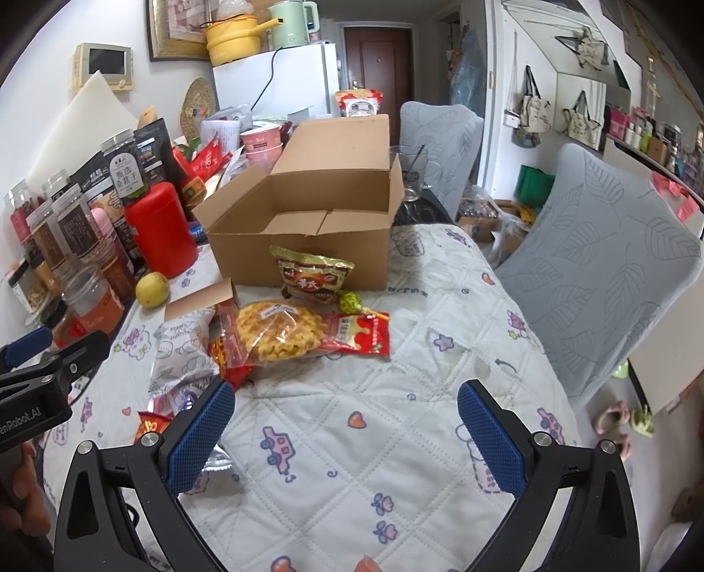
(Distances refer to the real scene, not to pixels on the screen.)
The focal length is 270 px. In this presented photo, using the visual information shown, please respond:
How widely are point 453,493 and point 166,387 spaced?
0.942 feet

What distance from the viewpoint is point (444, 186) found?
0.615 m

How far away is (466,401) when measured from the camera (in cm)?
9.5

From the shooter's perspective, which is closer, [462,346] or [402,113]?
[462,346]

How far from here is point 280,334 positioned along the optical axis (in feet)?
0.800

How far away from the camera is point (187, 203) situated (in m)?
0.453

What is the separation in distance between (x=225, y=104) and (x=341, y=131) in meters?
0.741

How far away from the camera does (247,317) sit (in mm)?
259

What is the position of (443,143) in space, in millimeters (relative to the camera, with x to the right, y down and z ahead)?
(263, -424, 612)

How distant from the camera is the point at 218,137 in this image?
513 millimetres

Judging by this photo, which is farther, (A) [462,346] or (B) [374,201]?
(B) [374,201]

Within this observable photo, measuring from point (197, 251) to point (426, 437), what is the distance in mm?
457

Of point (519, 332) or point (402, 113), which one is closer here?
point (519, 332)

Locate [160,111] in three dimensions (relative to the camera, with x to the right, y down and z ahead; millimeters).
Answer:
(-599, -608, 558)

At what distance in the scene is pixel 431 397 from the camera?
9.55 inches

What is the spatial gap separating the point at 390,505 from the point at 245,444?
0.140 m

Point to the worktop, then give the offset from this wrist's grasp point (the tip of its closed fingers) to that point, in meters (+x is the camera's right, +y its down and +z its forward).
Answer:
(396,440), offset (0.043, 0.086, 0.084)

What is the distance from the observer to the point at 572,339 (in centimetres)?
41.9
